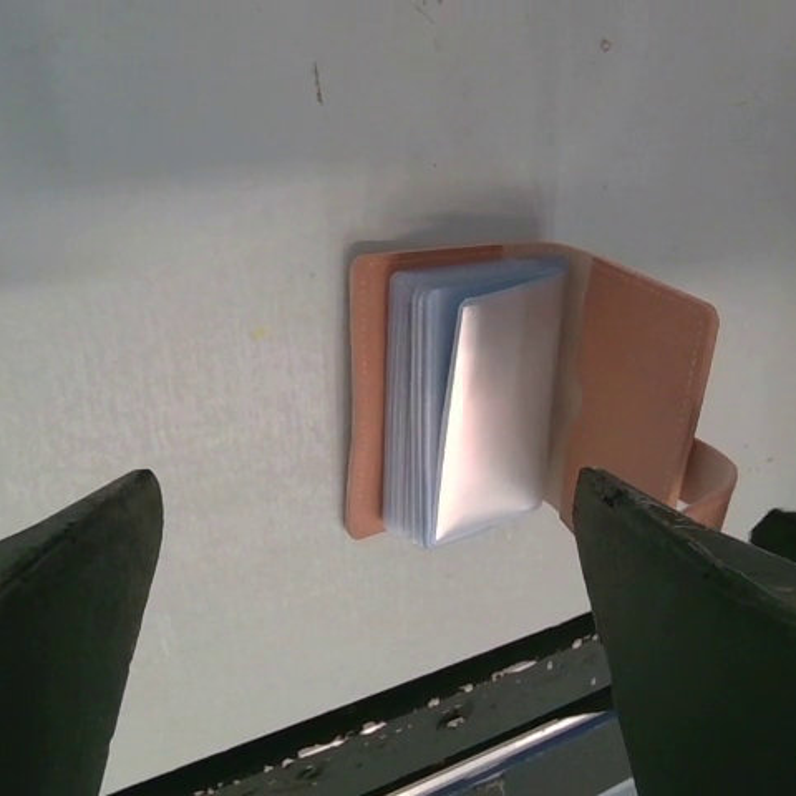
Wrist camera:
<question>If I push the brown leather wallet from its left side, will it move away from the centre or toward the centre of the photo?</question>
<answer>away from the centre</answer>
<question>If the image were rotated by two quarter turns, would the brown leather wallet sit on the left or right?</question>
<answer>left</answer>
